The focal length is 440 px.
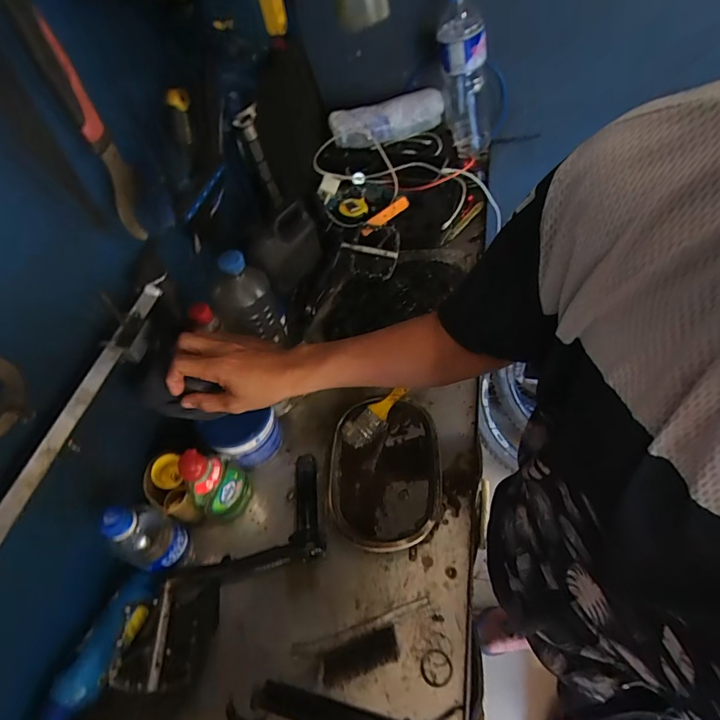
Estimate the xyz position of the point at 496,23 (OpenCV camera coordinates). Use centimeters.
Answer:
(24.8, -61.0, 79.0)

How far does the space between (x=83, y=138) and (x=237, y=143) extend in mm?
270

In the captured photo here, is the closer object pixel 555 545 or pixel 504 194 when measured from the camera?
pixel 555 545

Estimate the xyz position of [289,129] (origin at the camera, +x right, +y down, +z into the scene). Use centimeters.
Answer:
(-15.6, -51.3, 97.1)

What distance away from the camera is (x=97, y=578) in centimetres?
49.9

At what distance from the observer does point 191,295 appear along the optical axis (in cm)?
59.0

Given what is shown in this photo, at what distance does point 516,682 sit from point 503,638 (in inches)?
4.12

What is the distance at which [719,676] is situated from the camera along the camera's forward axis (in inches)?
10.23

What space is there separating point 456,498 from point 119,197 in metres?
0.551

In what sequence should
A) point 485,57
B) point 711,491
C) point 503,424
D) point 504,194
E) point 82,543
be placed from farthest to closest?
1. point 503,424
2. point 504,194
3. point 485,57
4. point 82,543
5. point 711,491

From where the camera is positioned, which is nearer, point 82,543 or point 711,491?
point 711,491

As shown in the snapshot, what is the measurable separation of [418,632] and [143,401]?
41.7 centimetres

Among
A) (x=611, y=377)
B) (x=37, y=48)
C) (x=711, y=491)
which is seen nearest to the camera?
(x=711, y=491)

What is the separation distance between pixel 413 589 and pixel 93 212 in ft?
1.848

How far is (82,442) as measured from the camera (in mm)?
490

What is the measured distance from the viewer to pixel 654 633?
31.1 cm

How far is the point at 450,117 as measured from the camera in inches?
37.66

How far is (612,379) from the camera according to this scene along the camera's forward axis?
0.833ft

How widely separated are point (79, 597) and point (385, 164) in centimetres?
89.4

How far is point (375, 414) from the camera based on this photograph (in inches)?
25.36

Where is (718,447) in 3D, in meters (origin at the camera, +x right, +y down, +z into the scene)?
(0.162, 0.040, 0.197)

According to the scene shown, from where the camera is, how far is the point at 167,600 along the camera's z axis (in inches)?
20.31
